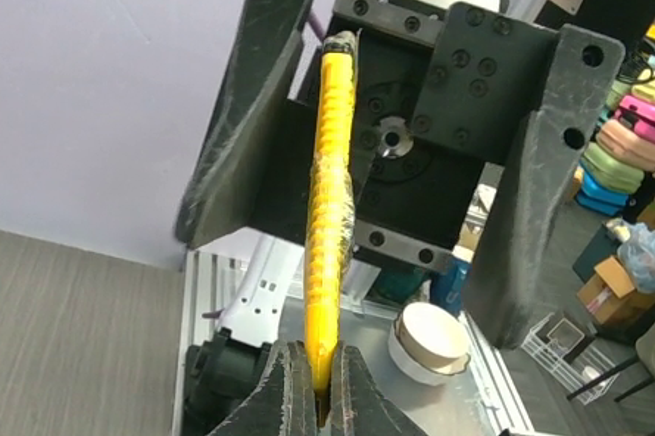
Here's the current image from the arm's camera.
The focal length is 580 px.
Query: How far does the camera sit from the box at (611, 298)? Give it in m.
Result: 3.01
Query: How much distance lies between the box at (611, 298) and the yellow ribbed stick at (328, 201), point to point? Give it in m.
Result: 3.21
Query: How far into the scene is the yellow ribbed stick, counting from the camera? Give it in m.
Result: 0.16
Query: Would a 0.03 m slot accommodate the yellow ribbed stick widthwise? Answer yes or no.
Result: Yes
